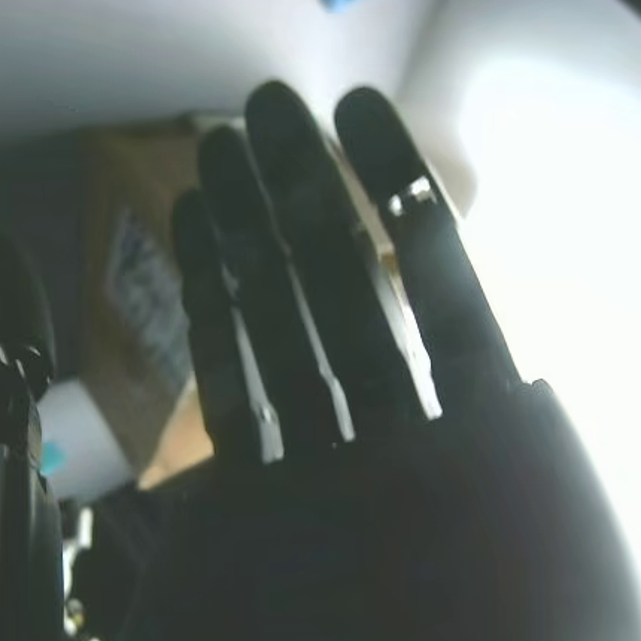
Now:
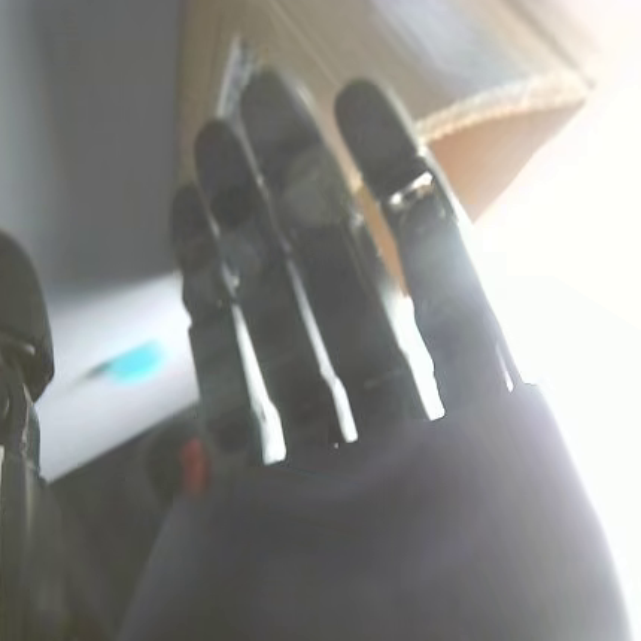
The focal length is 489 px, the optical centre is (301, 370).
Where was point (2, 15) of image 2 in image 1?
out of view
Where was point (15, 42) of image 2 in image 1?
out of view
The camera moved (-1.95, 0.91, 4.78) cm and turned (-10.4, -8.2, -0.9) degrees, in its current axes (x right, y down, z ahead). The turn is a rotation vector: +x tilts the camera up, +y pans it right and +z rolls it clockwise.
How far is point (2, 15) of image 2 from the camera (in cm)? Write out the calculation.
Match in image 1: out of view, so can't triangulate
Depth ≈ 18.9 cm
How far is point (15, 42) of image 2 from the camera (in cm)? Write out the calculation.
Match in image 1: out of view, so can't triangulate
Depth ≈ 20.1 cm
